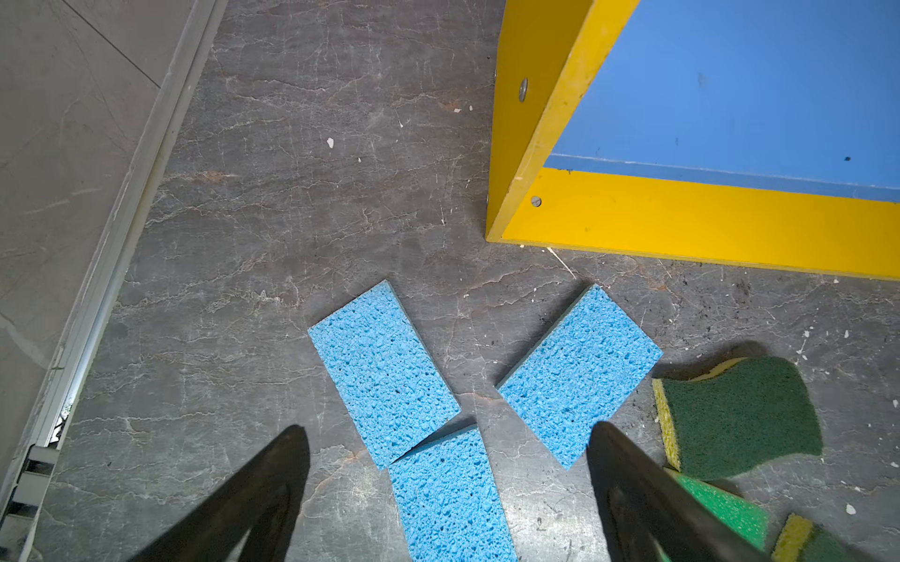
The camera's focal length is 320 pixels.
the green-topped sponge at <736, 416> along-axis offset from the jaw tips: 4 inches.
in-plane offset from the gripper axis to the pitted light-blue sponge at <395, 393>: Left by 2 inches, down by 4 inches.
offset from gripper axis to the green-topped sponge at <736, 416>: Right by 9 inches, down by 5 inches.
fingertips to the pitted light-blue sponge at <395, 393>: 7 inches.
